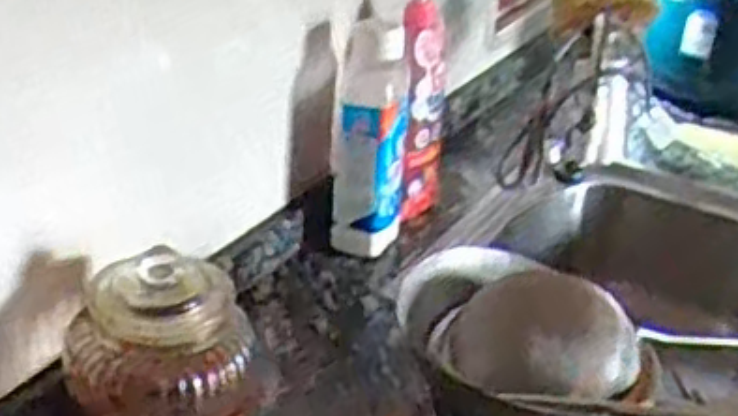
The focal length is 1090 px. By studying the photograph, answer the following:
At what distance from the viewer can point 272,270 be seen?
1.124 metres

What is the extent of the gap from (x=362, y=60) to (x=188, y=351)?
444mm

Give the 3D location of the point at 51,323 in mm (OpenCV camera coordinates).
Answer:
(-249, 90, 855)

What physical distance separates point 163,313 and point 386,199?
0.392 meters

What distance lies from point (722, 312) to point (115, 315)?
884 mm

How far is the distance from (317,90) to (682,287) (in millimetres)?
608

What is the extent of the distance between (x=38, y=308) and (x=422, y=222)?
0.563m

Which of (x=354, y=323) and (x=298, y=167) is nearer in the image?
(x=354, y=323)

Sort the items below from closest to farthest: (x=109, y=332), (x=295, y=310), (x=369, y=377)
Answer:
(x=109, y=332) → (x=369, y=377) → (x=295, y=310)

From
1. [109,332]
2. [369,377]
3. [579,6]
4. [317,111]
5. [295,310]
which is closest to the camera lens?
[109,332]

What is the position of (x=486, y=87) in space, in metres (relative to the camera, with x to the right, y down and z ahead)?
(0.171, -0.176, 1.596)

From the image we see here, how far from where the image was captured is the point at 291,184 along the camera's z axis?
1.183 m

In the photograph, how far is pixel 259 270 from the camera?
1112 millimetres

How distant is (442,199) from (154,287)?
579 mm

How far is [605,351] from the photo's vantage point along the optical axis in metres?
0.924

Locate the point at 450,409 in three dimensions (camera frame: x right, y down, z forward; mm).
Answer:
(68, 167, 906)

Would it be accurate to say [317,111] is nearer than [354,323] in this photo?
No

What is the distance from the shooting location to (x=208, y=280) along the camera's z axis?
0.837 m

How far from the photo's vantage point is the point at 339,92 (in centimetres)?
118.2

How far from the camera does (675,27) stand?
169.4 centimetres

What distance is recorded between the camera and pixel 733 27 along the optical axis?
5.388 feet

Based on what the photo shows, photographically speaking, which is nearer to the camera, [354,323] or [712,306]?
[354,323]

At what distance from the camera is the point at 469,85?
1.549 metres
